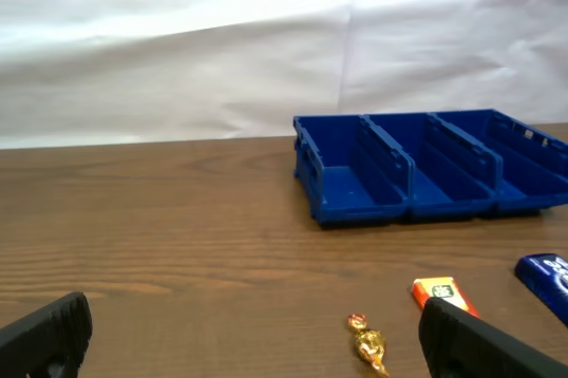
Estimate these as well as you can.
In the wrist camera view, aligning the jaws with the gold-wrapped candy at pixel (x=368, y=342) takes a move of 0.08 metres to the right and 0.14 metres down.
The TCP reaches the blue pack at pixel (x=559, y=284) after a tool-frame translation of 0.25 metres to the right, 0.12 metres down and 0.17 metres forward.
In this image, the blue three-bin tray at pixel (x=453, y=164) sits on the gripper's right.
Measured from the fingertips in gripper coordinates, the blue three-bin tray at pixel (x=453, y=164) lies 0.24 metres to the right, 0.09 metres down and 0.34 metres forward.
